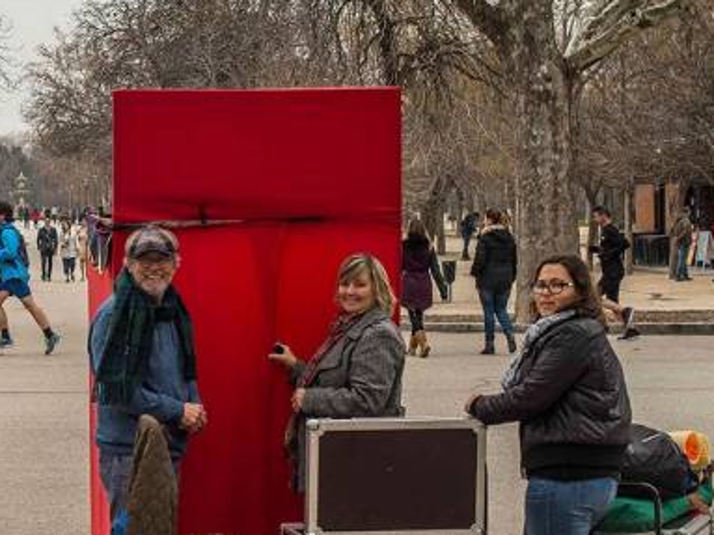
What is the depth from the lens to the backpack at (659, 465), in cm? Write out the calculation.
Edges: (619, 479), (700, 479)
Real size across the view ≈ 28.9 cm
Apparent size = 700 - 619 = 81 px
Focal length ≈ 1910 px
Depth = focal length · real size / apparent size = 1910 · 28.9 / 81 = 681.5 cm
